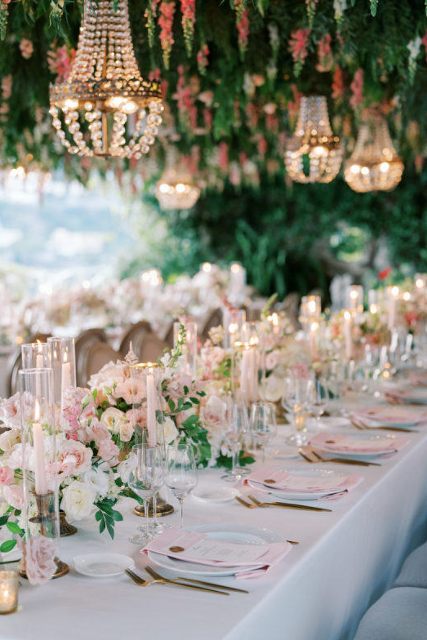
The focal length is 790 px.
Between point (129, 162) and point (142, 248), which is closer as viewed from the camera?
point (129, 162)

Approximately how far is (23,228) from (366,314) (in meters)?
7.93

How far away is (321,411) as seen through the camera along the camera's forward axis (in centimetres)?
279

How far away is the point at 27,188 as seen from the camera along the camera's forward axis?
11.8m

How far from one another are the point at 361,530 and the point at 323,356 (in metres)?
1.40

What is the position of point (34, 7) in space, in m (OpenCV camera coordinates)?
(-0.94, -1.64, 4.13)

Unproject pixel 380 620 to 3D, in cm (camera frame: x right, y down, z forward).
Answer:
(44, 78, 210)

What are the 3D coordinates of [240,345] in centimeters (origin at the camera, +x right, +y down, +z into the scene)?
(9, 9, 275)

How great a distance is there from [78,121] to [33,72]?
1.44 ft

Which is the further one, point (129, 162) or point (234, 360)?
point (129, 162)

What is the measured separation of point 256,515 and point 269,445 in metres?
0.77

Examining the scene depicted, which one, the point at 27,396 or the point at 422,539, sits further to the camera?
the point at 422,539

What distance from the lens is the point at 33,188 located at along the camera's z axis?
39.4ft

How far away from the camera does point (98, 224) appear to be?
12.5 metres

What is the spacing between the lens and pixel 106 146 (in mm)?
3403

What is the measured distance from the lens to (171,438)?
215 centimetres

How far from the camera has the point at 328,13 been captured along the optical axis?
3889mm

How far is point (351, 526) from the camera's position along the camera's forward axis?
2.09 m

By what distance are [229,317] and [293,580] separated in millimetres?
1621

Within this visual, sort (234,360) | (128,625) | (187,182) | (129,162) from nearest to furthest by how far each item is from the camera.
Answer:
(128,625) < (234,360) < (129,162) < (187,182)

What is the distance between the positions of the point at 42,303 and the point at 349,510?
509cm

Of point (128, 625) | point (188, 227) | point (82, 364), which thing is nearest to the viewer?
point (128, 625)

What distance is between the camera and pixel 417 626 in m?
2.07
